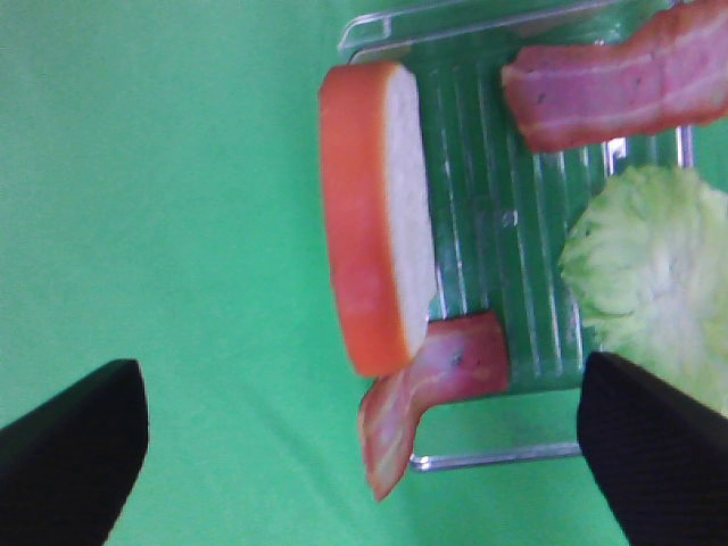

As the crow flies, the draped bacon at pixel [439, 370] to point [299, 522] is 12.6 centimetres.
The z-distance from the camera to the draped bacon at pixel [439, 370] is 29.4 centimetres.
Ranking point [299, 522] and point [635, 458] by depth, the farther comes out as point [299, 522].
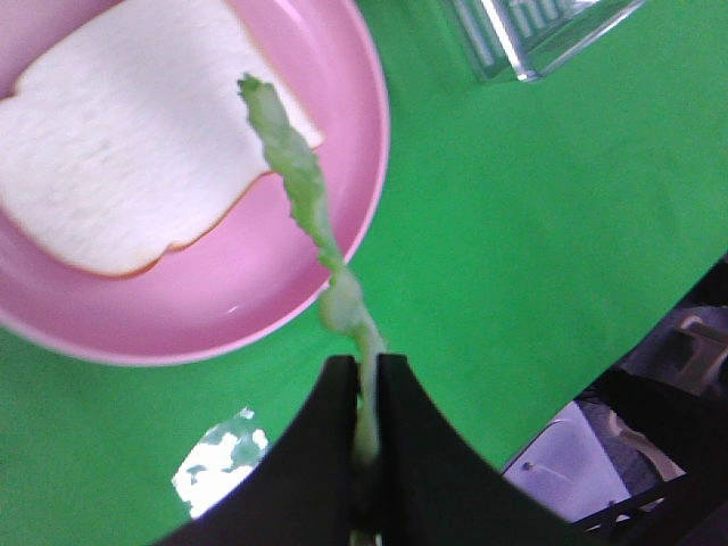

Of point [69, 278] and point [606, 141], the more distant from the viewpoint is point [606, 141].
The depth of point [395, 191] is 33.4 centimetres.
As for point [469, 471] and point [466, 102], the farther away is point [466, 102].
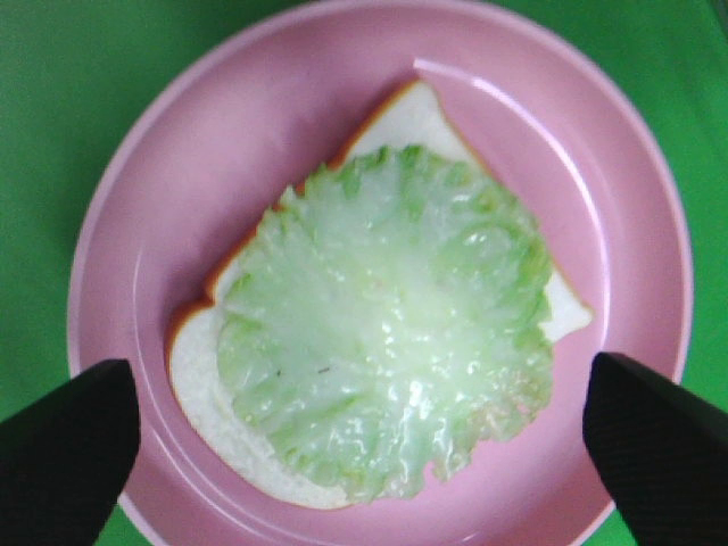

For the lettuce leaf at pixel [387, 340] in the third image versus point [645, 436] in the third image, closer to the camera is point [645, 436] in the third image.
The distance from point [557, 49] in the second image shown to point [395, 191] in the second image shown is 12.6 centimetres.
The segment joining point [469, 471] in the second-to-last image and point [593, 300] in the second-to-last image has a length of 36.7 centimetres.
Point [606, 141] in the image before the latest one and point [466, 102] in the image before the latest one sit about 12.3 centimetres from each other.
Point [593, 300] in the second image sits 40.9 centimetres from the camera.
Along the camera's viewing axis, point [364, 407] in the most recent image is 19.2 centimetres out.
